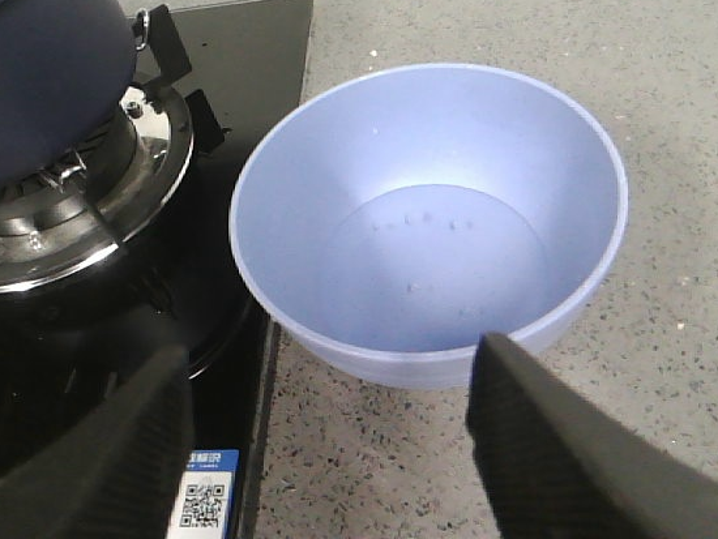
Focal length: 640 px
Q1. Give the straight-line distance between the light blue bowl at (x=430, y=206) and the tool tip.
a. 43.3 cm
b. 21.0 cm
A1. b

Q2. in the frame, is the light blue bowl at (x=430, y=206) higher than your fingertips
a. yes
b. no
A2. a

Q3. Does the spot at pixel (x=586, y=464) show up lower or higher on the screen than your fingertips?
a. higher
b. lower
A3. b

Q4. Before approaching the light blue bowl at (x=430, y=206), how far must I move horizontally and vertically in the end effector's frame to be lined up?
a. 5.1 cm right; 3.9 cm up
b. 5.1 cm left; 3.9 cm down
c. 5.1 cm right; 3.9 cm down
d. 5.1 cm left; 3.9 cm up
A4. c

